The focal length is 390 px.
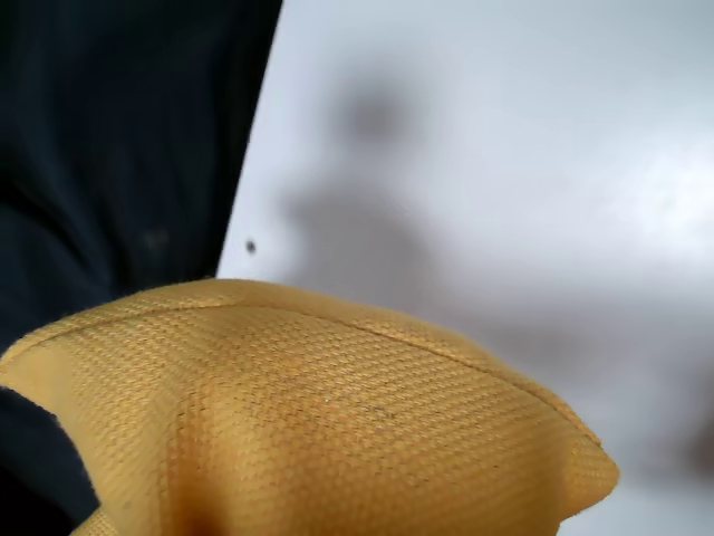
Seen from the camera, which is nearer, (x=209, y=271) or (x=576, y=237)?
(x=576, y=237)

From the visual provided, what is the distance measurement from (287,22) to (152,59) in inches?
5.46

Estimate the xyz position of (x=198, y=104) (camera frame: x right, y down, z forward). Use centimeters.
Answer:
(-12.9, -13.9, 32.0)

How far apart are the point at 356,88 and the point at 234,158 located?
0.593ft

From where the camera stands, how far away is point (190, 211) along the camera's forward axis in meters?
0.370

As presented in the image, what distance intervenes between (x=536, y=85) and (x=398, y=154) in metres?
0.073

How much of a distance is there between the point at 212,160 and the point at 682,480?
0.401 m

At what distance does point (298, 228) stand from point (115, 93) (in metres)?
0.187

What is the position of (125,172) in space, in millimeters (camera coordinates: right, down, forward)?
(-195, -86, 331)

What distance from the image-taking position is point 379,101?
21.2 cm

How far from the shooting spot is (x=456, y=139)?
7.97 inches

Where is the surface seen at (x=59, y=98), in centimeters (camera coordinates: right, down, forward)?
(-22.5, -13.3, 29.3)

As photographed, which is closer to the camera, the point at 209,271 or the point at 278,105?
the point at 278,105

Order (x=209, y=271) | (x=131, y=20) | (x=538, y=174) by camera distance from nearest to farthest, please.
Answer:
1. (x=538, y=174)
2. (x=131, y=20)
3. (x=209, y=271)

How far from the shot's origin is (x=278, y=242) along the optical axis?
26.5 centimetres

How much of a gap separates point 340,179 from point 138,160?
0.664ft

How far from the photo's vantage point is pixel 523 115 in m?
0.188

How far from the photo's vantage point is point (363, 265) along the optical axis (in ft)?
0.803

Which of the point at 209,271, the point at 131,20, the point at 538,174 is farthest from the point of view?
the point at 209,271

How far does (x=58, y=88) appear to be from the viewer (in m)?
0.289

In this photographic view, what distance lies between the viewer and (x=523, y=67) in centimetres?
18.2

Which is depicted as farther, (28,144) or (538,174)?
(28,144)

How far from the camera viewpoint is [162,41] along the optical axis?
28.8 cm
